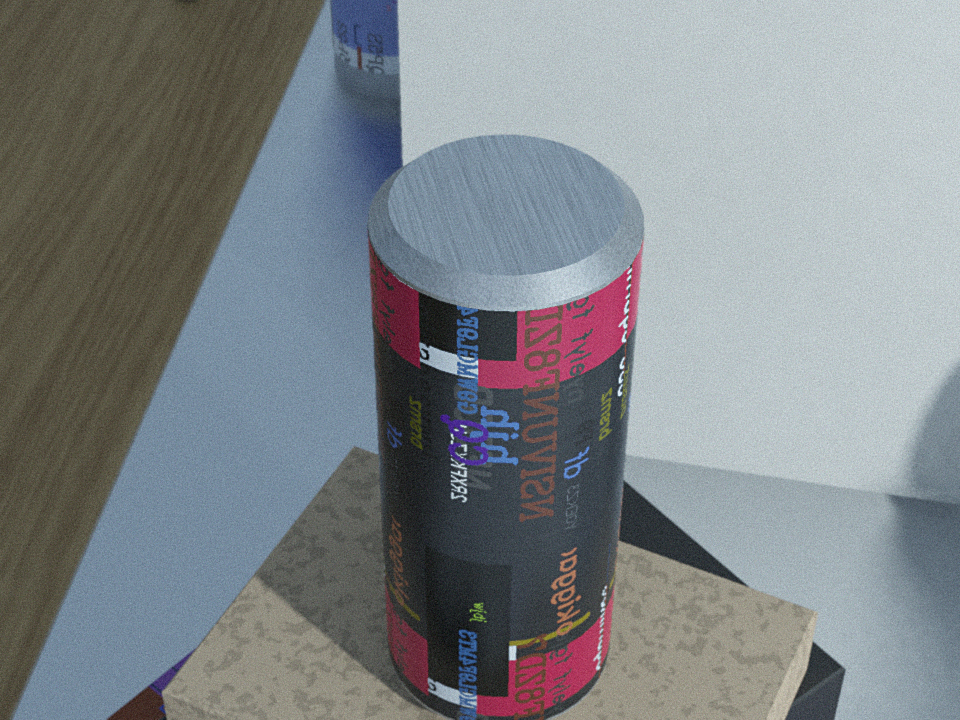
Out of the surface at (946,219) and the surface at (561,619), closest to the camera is the surface at (561,619).
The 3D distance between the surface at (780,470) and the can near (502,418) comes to 381mm.
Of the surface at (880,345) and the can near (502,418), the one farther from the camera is the surface at (880,345).
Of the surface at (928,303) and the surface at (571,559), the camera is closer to the surface at (571,559).
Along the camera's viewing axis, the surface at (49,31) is 2540mm out.
